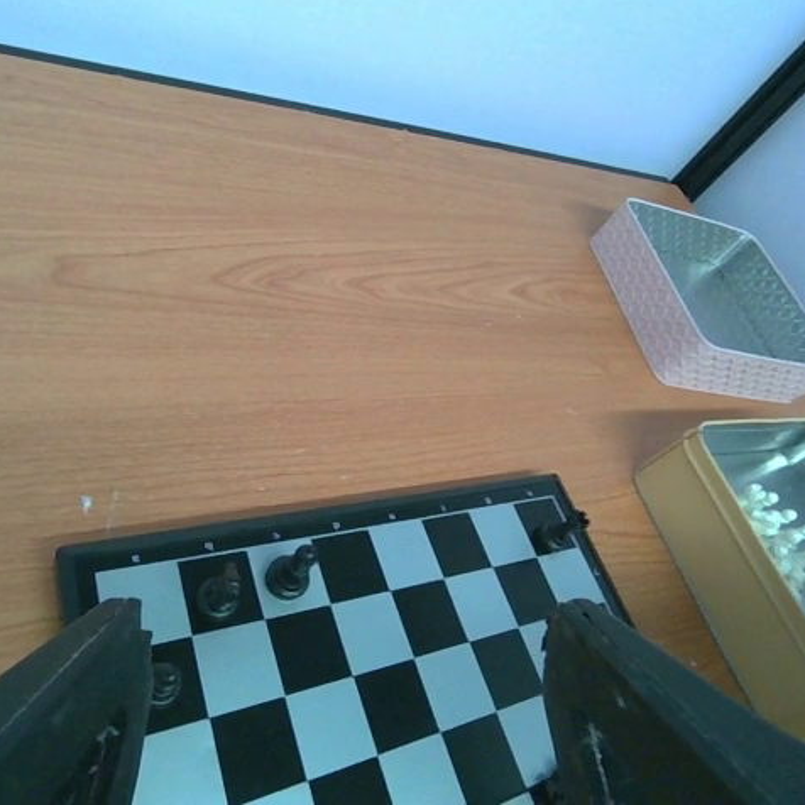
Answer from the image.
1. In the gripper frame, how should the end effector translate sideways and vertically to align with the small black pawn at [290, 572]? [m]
0.024 meters left; 0.113 meters down.
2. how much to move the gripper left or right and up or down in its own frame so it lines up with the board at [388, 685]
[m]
0.018 meters right; 0.159 meters down.
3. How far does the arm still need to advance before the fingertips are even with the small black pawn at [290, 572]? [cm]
15.4 centimeters.
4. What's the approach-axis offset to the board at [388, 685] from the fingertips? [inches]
5.3 inches.
